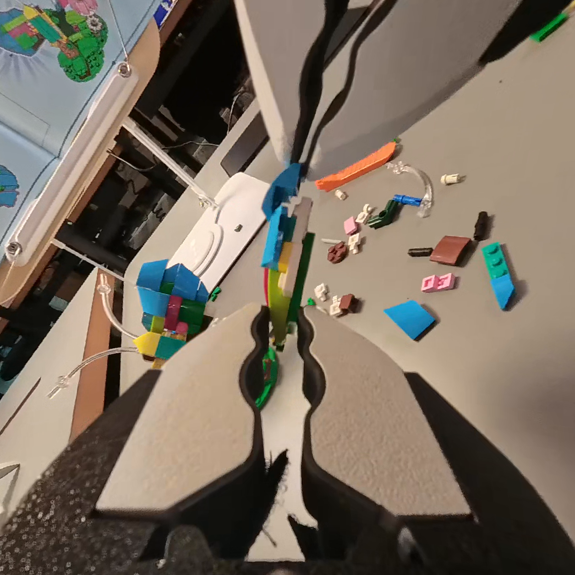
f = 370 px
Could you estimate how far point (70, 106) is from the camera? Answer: 35.6 centimeters.
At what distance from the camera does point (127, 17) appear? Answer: 38.1 centimeters.
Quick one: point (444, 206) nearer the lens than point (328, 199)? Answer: Yes.
